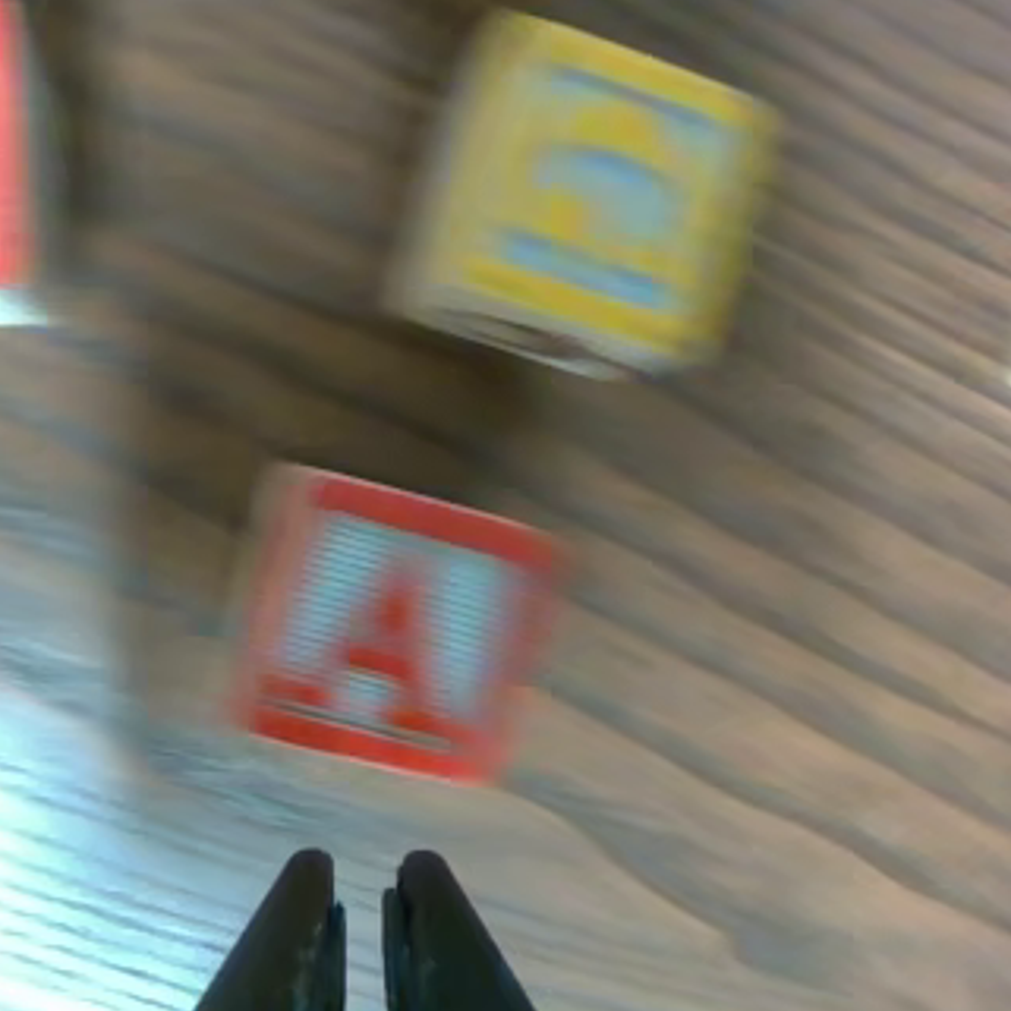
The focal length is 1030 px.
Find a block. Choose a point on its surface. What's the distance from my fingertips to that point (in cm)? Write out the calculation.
Where the fingertips would meet: pixel (346, 911), depth ≈ 9.5 cm
Block: pixel (395, 577), depth ≈ 11.2 cm
Ahead = object depth - fingertip depth = 11.2 - 9.5 = 1.7 cm
Right of the fingertips ≈ 0.5 cm
Down from the fingertips ≈ -3.1 cm
Distance = √(ahead² + right² + down²) = √(1.7² + 0.5² + (-3.1)²) = 3.6 cm
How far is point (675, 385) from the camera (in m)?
0.15
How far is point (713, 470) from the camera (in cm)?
14.8
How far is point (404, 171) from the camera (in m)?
0.14
